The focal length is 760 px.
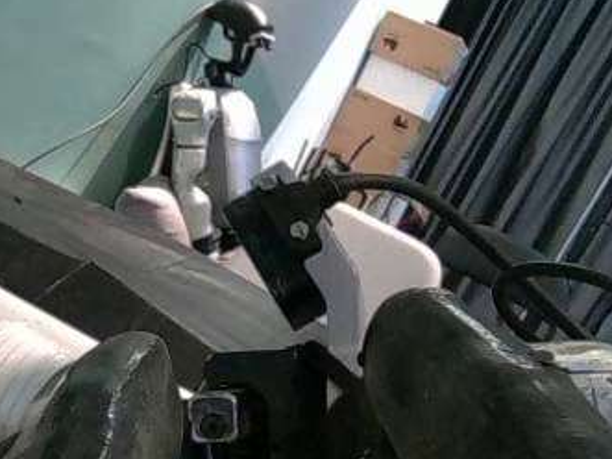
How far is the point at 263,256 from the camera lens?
10.21 inches

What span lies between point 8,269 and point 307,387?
277 mm

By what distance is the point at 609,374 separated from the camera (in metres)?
0.216

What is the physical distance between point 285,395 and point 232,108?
116.6cm

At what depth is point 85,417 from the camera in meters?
0.071

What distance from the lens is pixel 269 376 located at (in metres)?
0.239

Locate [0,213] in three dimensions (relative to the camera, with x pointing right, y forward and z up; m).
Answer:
(-0.205, 0.493, 0.011)

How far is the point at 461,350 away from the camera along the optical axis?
0.277 feet

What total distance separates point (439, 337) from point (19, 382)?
23.4cm

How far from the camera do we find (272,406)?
0.773 feet

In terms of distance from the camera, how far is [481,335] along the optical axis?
0.282ft

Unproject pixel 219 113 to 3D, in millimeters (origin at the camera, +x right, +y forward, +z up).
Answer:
(-152, 1335, 204)

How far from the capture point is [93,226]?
0.557m

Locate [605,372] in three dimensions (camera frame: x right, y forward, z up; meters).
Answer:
(0.081, 0.218, -0.039)

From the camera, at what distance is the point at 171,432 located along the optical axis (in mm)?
87
